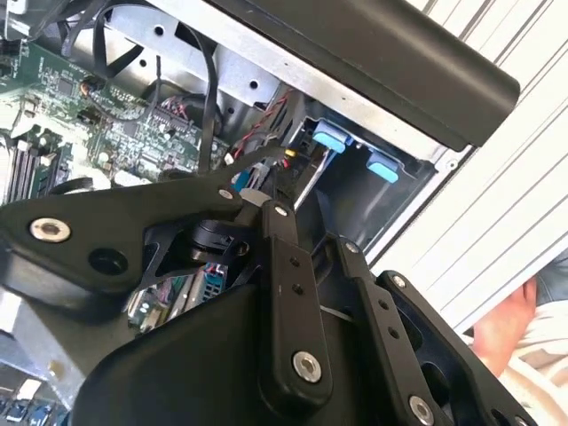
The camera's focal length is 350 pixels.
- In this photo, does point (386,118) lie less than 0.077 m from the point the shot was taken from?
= No.
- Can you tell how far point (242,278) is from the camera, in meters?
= 0.11
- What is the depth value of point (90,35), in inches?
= 11
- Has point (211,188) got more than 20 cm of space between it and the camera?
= No.
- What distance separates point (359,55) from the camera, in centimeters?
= 14
